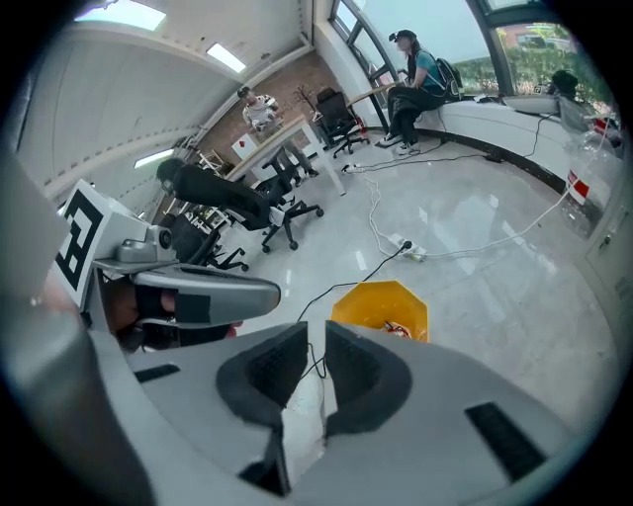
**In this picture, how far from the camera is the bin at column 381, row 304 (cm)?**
I'd say 41.2 cm.

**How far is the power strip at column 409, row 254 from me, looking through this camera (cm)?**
About 60.0 cm from the camera.

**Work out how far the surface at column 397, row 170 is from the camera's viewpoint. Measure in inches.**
Looks like 45.1 in.

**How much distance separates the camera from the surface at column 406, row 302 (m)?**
0.339 m.

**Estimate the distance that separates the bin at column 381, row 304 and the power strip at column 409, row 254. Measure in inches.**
Straight line: 12.8 in.

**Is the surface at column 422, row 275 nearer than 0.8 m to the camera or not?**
Yes

